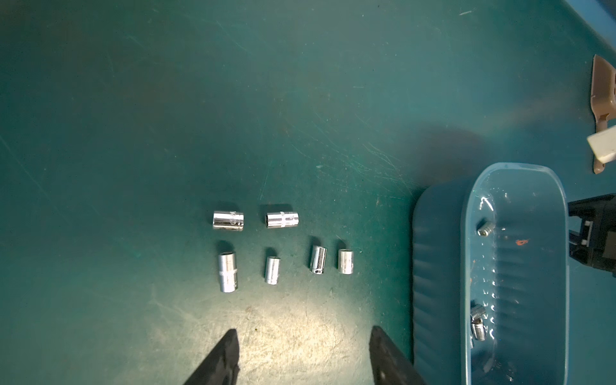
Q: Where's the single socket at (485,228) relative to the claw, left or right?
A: right
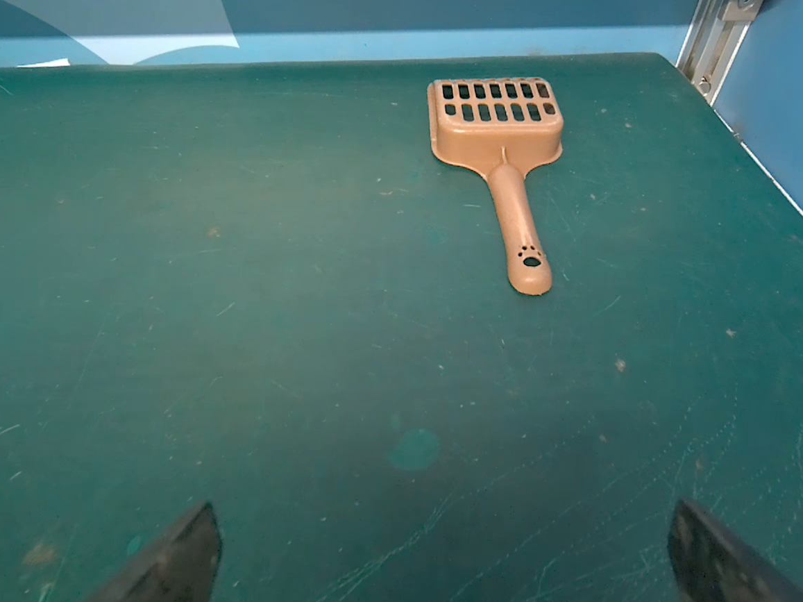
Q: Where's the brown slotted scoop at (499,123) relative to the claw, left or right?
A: right
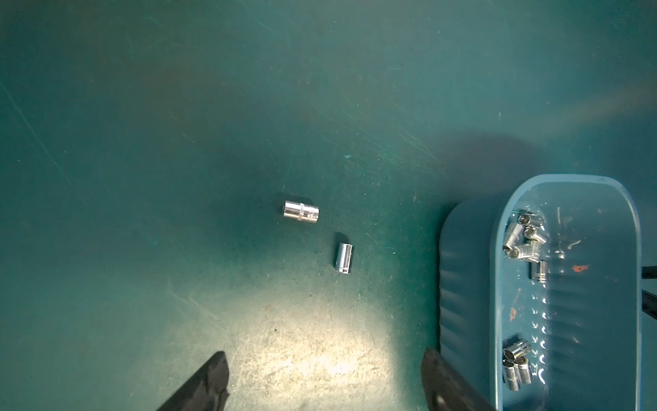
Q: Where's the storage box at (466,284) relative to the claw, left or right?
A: right
